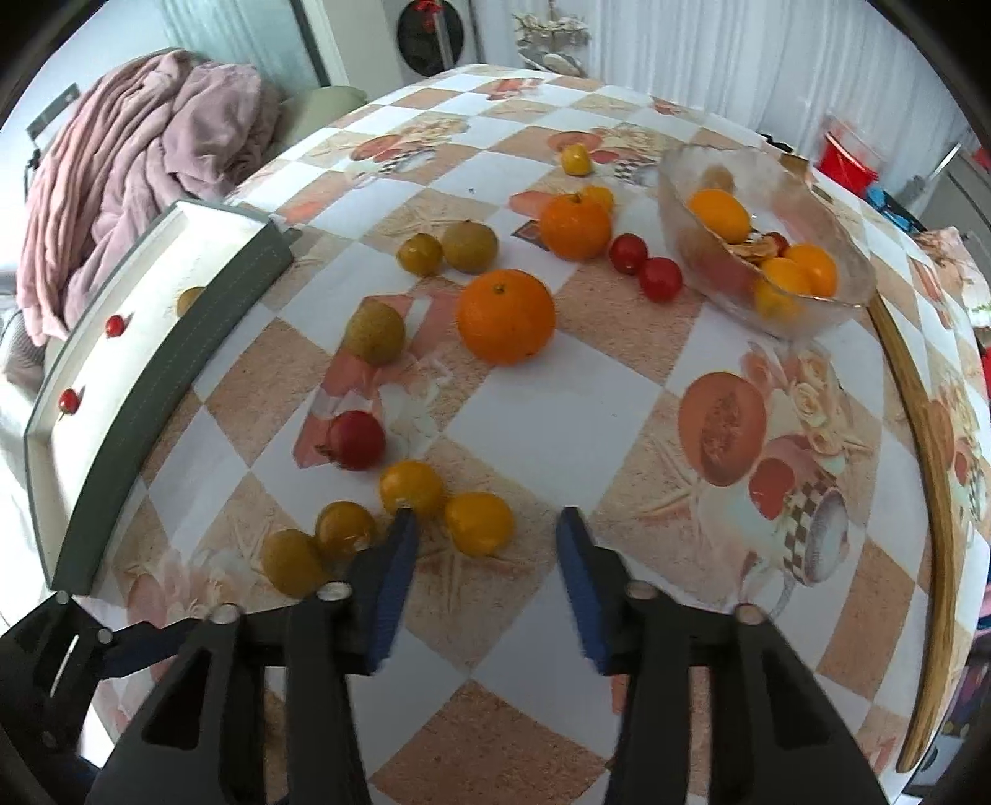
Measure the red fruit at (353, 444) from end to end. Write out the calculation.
True span ~ 2.4 cm
Edge pixels: (342, 469), (370, 412)
Span in pixels = sqrt((370 - 342)**2 + (469 - 412)**2) = 64 px
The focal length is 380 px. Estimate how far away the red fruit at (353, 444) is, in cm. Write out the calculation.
Distance = focal length * true span / span in pixels = 380 * 2.4 / 64 = 14.2 cm
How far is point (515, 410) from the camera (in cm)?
14.8
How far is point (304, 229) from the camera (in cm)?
22.4
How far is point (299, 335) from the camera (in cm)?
18.0
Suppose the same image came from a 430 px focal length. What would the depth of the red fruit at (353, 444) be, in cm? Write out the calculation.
Distance = focal length * true span / span in pixels = 430 * 2.4 / 64 = 16.1 cm
